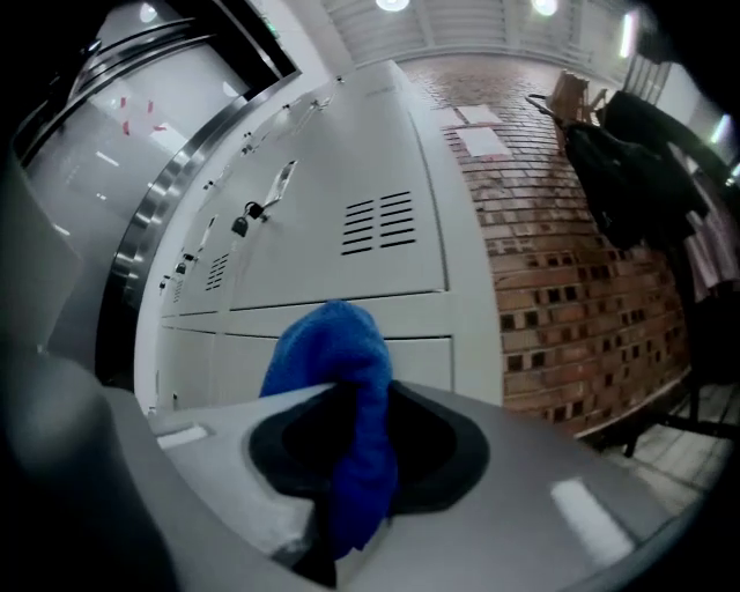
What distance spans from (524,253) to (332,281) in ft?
2.152

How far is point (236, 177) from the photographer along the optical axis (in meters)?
0.410

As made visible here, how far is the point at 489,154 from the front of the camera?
61.7 cm

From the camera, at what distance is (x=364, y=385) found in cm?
9.6

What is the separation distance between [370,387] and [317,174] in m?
0.272

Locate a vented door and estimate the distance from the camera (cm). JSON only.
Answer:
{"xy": [348, 250], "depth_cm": 15.5}

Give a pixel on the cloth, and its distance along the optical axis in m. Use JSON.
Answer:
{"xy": [369, 434], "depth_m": 0.090}

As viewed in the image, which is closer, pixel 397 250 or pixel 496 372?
pixel 496 372

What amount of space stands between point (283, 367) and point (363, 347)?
0.165 feet

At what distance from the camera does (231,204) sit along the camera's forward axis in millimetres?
328

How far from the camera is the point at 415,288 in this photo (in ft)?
0.405

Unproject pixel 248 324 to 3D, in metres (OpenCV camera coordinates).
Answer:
(-0.143, 0.034, 0.177)

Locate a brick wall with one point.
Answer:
[578,278]

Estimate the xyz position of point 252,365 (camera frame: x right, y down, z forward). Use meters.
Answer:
(-0.126, 0.076, 0.158)

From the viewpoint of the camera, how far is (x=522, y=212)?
505mm

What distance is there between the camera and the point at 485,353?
3.77 inches

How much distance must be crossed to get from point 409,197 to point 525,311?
543mm

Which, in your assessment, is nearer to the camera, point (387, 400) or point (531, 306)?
point (387, 400)

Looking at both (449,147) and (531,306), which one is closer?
(449,147)

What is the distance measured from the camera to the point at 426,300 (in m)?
0.119
